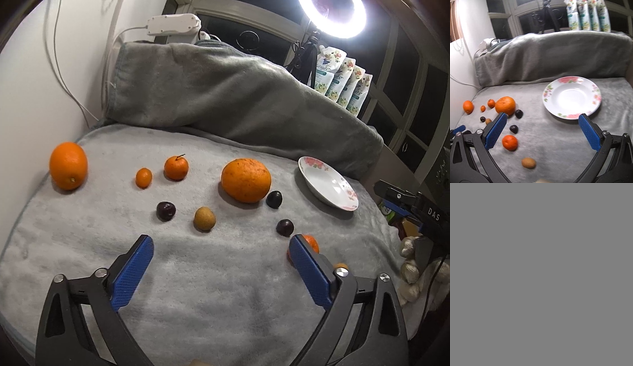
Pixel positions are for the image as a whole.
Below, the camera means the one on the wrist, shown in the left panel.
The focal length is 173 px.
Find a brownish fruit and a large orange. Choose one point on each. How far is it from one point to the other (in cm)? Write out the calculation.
Brownish fruit: pixel (204, 218), depth ~ 19.3 cm
Large orange: pixel (246, 180), depth ~ 22.4 cm
Difference across the image ~ 6.9 cm
Depth difference = 22.4 - 19.3 = 3.1 cm
Total distance = sqrt(difference across the image**2 + depth difference**2) = sqrt(6.9**2 + 3.1**2) = 7.6 cm
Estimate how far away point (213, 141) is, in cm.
38.6
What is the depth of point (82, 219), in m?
0.153
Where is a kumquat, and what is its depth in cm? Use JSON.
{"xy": [144, 178], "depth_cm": 21.8}
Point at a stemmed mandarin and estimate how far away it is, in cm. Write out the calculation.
Position in the image: (176, 168)
Edge pixels: (163, 168), (189, 168)
Apparent size = 189 - 163 = 26 px
Actual size ~ 3.8 cm
Distance = focal length * actual size / apparent size = 173 * 3.8 / 26 = 25.3 cm
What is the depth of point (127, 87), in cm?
27.4
